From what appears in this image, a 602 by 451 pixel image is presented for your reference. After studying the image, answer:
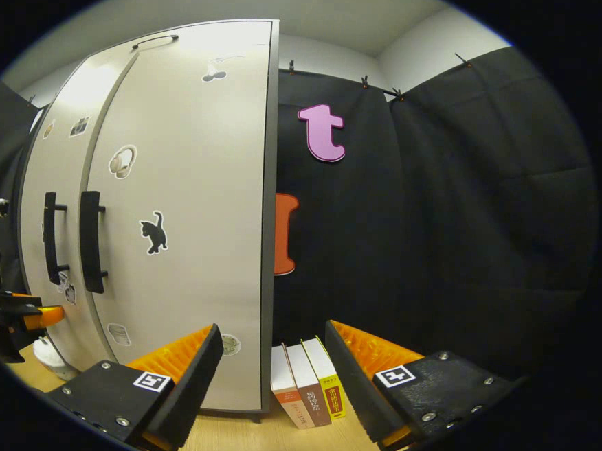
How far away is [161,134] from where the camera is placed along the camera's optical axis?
0.219 m

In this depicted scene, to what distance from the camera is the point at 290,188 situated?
29.21 inches

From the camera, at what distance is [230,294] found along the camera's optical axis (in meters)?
0.251

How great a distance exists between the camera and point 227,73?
24.6cm

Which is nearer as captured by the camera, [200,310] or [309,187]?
[200,310]

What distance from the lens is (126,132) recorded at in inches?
7.94

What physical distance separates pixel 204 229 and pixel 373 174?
2.452 ft

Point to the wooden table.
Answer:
(240,437)

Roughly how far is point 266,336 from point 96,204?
293mm

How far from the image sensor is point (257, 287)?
0.854 ft

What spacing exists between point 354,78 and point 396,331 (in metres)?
1.433

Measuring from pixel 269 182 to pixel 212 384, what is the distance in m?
0.370

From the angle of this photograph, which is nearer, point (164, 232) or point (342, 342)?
point (342, 342)

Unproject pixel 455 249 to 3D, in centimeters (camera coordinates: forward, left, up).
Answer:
(64.4, -57.0, -9.8)

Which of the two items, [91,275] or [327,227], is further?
[327,227]

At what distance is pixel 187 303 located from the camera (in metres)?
0.234

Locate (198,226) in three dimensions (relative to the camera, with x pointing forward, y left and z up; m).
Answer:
(0.239, 0.120, -0.002)

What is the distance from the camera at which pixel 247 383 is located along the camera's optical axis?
0.849ft
